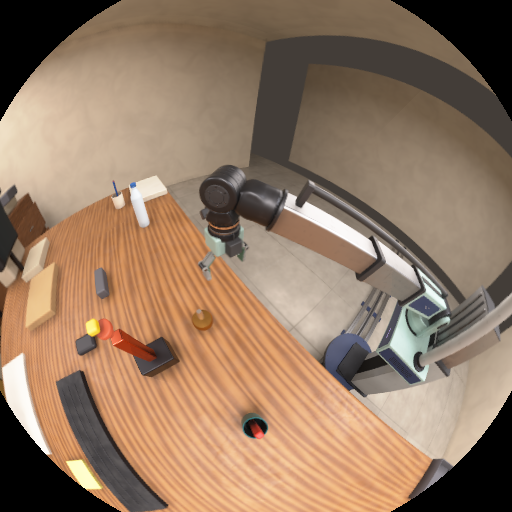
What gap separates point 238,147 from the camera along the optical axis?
3114 millimetres

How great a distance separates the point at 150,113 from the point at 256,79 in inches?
81.55

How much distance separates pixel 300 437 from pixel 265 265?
1516 millimetres

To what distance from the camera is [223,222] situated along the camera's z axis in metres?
0.307

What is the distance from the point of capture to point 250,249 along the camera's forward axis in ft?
6.160

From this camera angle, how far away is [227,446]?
27.6cm

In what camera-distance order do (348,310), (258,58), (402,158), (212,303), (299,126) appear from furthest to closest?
1. (299,126)
2. (402,158)
3. (258,58)
4. (348,310)
5. (212,303)

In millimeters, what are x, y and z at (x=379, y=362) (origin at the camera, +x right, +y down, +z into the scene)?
(739, 638, 719)

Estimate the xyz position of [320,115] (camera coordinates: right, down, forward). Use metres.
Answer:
(1.540, -3.354, 3.006)

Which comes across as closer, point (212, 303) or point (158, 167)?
point (212, 303)

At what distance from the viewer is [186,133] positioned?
225.5cm

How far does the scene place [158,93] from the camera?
1.453m

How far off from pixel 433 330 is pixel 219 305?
86.2 centimetres

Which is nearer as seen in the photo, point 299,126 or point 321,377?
point 321,377

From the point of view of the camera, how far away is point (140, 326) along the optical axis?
19.22 inches

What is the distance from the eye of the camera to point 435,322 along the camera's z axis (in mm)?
368

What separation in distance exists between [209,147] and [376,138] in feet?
11.058

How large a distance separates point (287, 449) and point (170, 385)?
41.0 cm

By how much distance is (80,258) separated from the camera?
611 mm

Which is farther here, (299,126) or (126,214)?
(299,126)

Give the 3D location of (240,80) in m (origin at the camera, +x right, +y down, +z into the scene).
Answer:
(-0.279, -3.159, 1.987)

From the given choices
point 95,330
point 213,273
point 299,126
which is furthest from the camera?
point 299,126

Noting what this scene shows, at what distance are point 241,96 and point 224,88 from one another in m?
0.404
